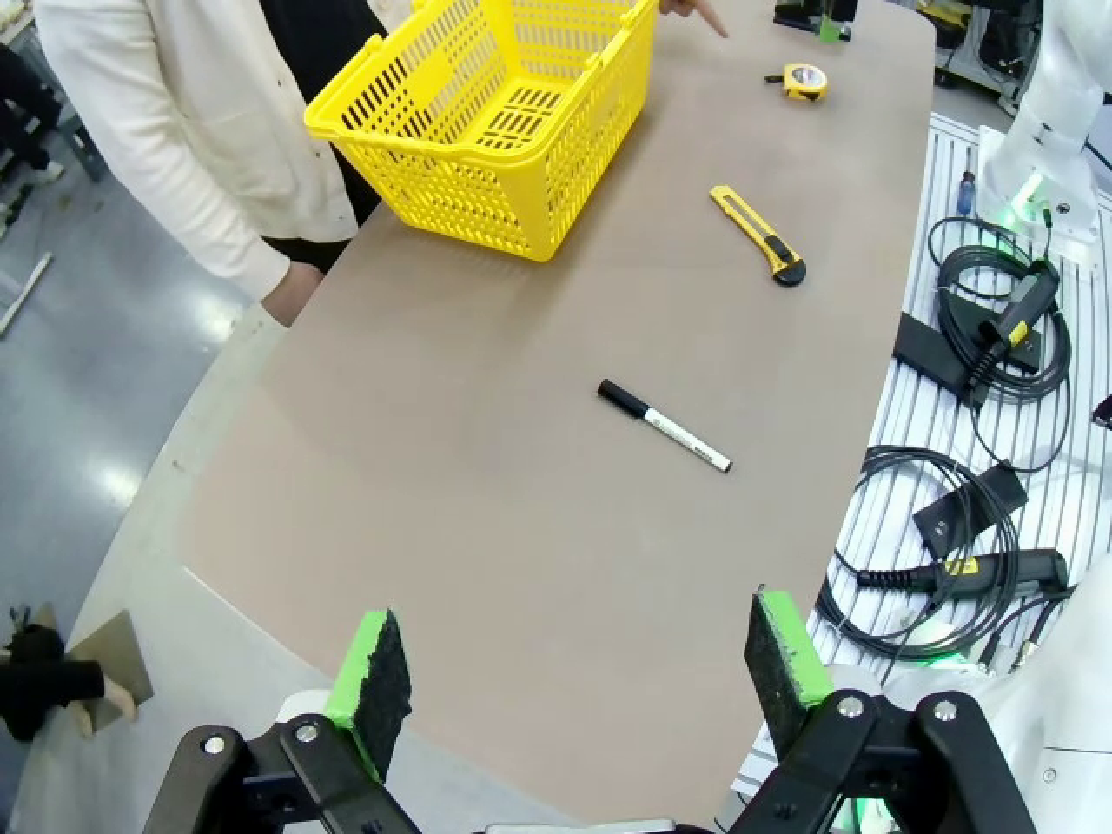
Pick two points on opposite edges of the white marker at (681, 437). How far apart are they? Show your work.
Physical size ≈ 13.7 cm
Opposite edges: (600, 385), (730, 468)
Size in the image = √((730 − 600)² + (468 − 385)²) = 154 px
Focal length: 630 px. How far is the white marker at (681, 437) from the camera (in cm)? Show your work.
Distance = focal length × physical size ÷ size in the image = 630 × 13.7 ÷ 154 = 56.0 cm
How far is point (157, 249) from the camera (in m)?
2.11
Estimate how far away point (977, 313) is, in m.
0.68
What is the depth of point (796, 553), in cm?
48.6
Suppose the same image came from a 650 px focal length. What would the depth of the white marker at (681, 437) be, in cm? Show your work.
Distance = focal length × physical size ÷ size in the image = 650 × 13.7 ÷ 154 = 57.8 cm
